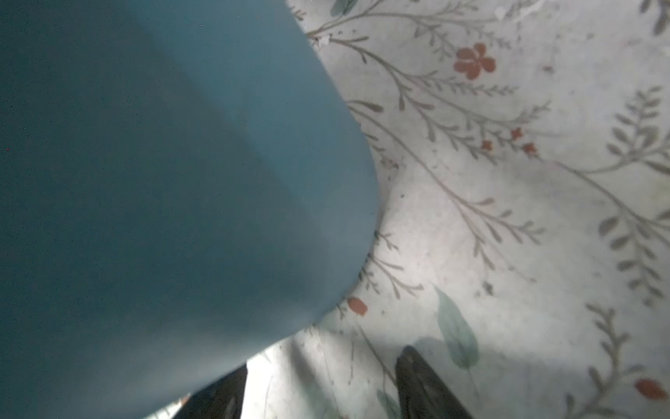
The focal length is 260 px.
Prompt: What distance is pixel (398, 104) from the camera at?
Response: 11.1 cm

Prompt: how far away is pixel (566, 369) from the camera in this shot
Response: 8.5 cm

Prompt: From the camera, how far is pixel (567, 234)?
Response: 8.9 cm

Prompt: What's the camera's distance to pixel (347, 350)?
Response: 10.3 cm

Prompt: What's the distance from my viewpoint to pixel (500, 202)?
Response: 9.6 cm

